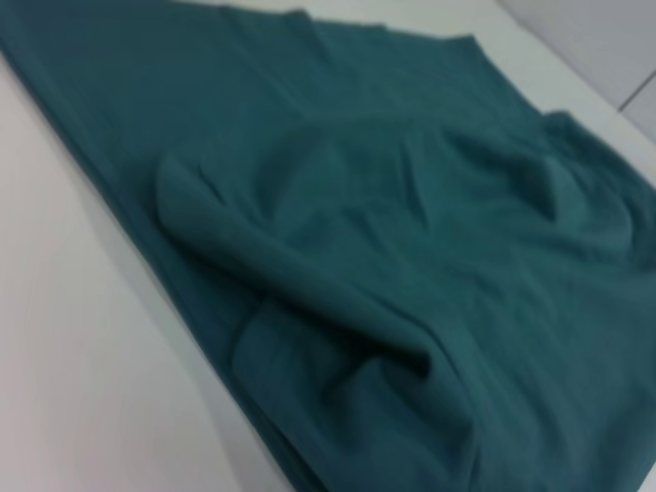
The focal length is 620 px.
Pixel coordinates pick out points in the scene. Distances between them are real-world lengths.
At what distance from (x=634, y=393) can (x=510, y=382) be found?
0.105m

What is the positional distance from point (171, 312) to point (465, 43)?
1.798ft

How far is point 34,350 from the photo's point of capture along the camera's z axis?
215 mm

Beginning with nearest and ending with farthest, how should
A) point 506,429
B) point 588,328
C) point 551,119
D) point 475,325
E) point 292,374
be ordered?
point 292,374, point 506,429, point 475,325, point 588,328, point 551,119

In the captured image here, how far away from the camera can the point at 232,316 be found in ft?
0.860

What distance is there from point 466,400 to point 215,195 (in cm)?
14.5

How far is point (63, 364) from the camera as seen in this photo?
216mm

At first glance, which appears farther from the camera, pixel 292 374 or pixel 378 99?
pixel 378 99

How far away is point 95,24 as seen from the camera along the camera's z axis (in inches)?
14.24

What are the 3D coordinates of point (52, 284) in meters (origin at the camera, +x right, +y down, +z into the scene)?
(-0.100, 0.013, 0.235)

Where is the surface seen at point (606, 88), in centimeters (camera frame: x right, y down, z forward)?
(40.0, -22.8, 88.7)

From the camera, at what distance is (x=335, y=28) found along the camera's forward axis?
0.550 meters

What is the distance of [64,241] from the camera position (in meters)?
0.250

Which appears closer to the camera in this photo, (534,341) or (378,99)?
(534,341)

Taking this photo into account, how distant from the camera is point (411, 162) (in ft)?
1.254

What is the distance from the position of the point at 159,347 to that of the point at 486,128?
409 millimetres

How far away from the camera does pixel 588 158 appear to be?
1.998 ft

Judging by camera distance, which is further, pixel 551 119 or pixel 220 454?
pixel 551 119

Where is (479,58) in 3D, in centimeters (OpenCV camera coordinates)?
(17.0, -20.7, 67.9)

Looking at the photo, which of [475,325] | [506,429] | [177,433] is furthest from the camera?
[475,325]

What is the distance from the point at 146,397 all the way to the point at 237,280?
2.78 inches

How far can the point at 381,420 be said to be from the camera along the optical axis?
0.251m

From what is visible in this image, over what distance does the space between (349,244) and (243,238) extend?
0.078 meters
